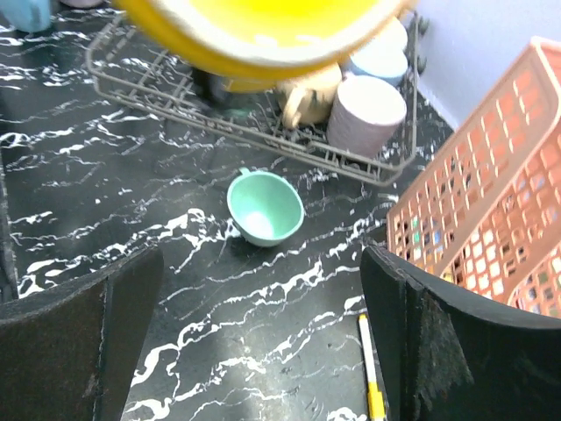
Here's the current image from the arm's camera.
Question: From the camera, how far is point (36, 39), in cm? Return JSON.
Answer: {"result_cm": 56.5}

Question: Can you tell how much farther the camera is from point (268, 153) than from point (38, 205), in cm? Return JSON.
Answer: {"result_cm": 10.8}

Question: Depth estimate for point (31, 53), please. [cm] Return JSON.
Answer: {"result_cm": 54.8}

Question: Point (356, 353) is how far from the camera, in cm? Return JSON.
Answer: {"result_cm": 39.3}

